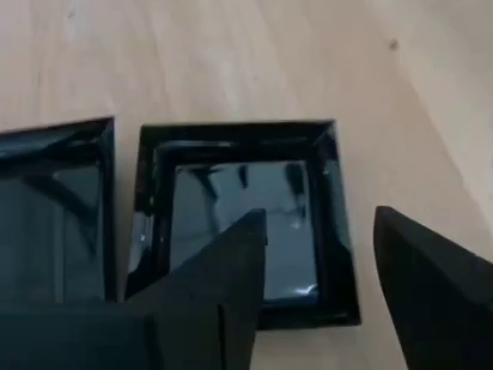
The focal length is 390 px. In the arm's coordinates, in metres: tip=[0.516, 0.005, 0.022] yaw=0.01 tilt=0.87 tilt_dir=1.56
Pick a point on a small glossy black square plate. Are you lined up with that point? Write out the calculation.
Small glossy black square plate: pixel (5, 194)
Where the gripper would land if lowered straight down: (313, 232)
Gap right in the image ≈ -0.096 m
Gap up in the image ≈ 0.011 m
Image right, in the arm's axes = (cos(yaw), sin(yaw)) = (cos(0.01), sin(0.01)) = (1.000, 0.010)
Image up, in the arm's axes = (-sin(yaw), cos(yaw)) = (-0.010, 1.000)
Move = gap right × image right + gap up × image up = -0.096 × (1.000, 0.010) + 0.011 × (-0.010, 1.000) = (-0.096, 0.010) m
Goal = tip + move = (0.516, 0.005) + (-0.096, 0.010) = (0.420, 0.015) m
Length of the move = √((-0.096)² + 0.010²) = 0.097 m
Lined up (within 0.02 m)? 0.097 ≥ 0.02, so no
